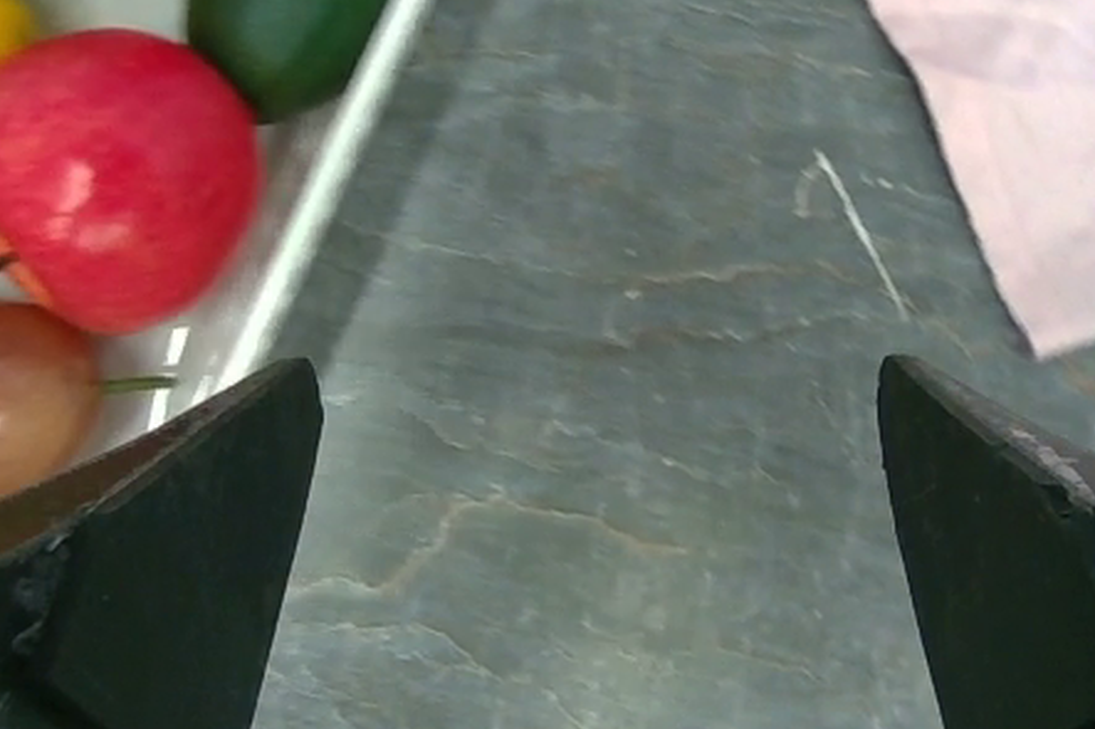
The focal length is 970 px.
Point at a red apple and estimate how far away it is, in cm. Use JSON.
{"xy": [102, 164], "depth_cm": 23.0}
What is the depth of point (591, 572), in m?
0.322
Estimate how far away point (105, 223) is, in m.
0.235
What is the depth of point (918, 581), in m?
0.128
